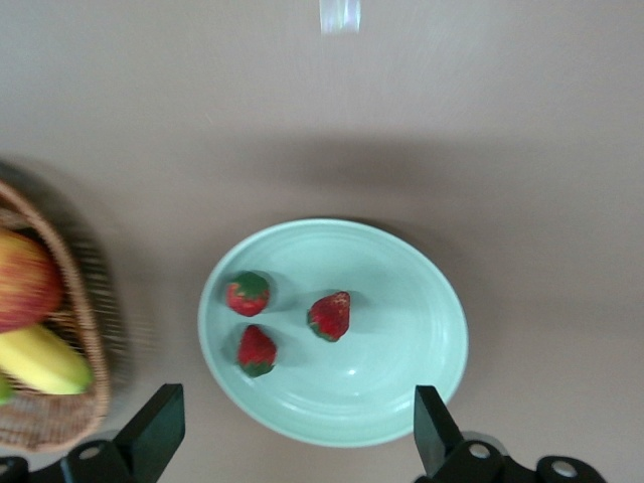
Suppose the right side of the image were blacked out. Would the yellow banana be hidden? no
For the red-yellow apple to be kept by the crop, which half of the frame should be trimmed off, right or left? right
